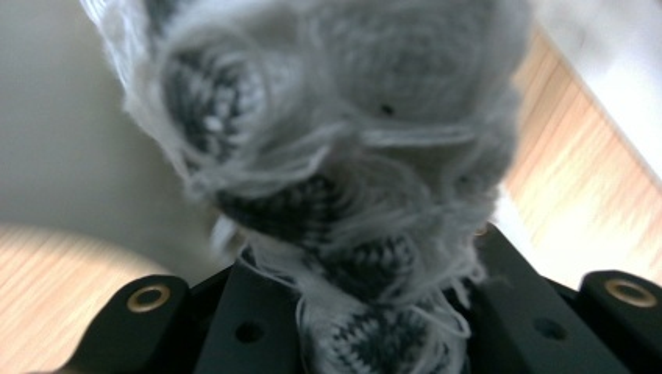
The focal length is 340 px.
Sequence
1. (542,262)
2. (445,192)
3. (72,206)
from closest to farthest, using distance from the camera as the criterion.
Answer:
1. (445,192)
2. (542,262)
3. (72,206)

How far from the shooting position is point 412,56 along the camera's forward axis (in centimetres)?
4.6

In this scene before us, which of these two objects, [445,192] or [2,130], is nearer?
[445,192]

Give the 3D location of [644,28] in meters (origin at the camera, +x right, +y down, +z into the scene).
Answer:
(0.113, -0.058, 0.123)

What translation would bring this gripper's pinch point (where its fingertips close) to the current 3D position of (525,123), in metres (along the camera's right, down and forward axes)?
(0.057, -0.024, 0.004)

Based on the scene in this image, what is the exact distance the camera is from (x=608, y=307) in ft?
0.198

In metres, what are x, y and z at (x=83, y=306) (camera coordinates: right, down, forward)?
(-0.088, 0.042, 0.119)

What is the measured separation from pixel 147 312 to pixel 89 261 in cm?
8.7

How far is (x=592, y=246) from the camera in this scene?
9.8 cm

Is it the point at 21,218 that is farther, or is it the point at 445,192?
the point at 21,218

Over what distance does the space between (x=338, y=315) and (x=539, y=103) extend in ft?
0.348

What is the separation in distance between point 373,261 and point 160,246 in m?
0.088

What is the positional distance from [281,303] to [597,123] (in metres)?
0.117

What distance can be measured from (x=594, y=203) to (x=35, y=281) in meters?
0.195

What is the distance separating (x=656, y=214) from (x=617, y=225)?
11mm

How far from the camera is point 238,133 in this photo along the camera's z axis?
0.050 metres

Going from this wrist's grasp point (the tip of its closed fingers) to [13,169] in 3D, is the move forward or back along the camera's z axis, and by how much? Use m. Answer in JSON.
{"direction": "forward", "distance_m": 0.038}

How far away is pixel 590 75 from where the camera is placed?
11.9cm

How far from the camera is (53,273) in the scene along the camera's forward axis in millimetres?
126

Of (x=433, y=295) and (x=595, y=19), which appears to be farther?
(x=595, y=19)

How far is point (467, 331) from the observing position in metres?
0.064

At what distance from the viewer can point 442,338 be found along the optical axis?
61mm

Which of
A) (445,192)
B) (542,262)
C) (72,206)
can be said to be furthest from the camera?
(72,206)

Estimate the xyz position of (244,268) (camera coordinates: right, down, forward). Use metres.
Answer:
(-0.018, 0.017, 0.071)

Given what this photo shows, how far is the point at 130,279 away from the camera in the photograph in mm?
120

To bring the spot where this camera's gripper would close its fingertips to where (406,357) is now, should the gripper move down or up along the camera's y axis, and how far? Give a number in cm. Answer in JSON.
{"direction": "down", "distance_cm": 2.8}

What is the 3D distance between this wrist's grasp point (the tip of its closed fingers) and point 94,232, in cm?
10.5
